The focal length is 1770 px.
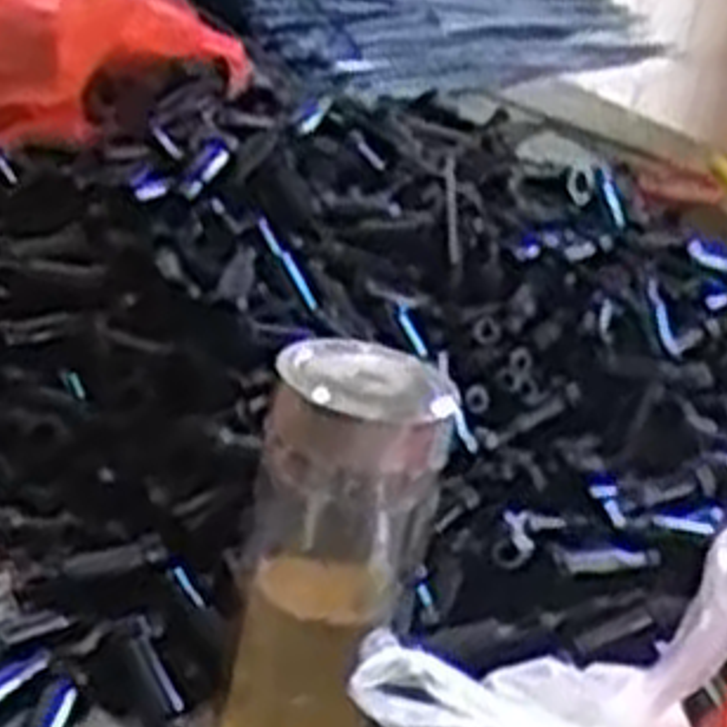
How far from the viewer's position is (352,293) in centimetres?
95.3

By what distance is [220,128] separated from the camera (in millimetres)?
1088

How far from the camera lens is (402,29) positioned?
1.682 metres

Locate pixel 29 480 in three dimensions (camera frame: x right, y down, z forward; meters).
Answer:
(-0.152, 0.053, 0.798)

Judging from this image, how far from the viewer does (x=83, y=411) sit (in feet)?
2.741

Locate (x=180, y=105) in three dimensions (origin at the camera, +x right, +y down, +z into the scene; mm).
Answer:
(-115, -161, 1125)

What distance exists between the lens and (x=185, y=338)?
901 mm

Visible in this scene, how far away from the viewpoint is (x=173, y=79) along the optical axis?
45.75 inches

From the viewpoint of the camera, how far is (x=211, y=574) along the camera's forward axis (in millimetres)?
752

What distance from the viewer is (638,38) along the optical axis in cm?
181.9

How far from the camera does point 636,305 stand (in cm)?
100.4

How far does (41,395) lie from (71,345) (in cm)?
4.2

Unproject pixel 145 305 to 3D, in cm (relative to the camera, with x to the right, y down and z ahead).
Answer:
(-11.1, -2.9, 89.8)
